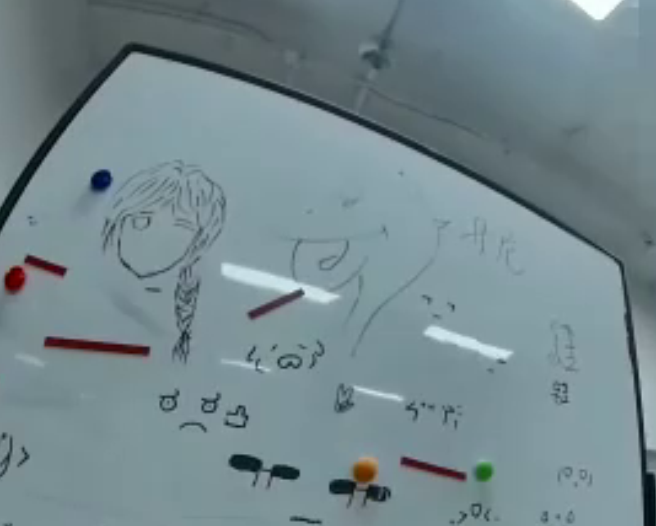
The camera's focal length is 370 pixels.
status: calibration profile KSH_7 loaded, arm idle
Operator: What is the true 3D distance from the point at (563,148) to the whiteboard at (264,421)?
Robot: 108.2 inches
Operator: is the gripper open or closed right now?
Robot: i can't tell, since the gripper isn't visible in this photo.
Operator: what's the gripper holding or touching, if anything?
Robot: no gripper is in view, so i can't see it holding or touching anything.
Operator: Measure how far the point at (286,470) and the point at (608,188) are from each other.
Robot: 120.8 inches
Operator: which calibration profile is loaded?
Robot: the loaded calibration profile is KSH_7.
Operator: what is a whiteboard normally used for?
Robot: it's used for writing or drawing things with markers that can be wiped off.
Operator: If you stretched a string from the point at (224,146) straight to the point at (195,485), how long would it be?
Robot: 18.8 inches
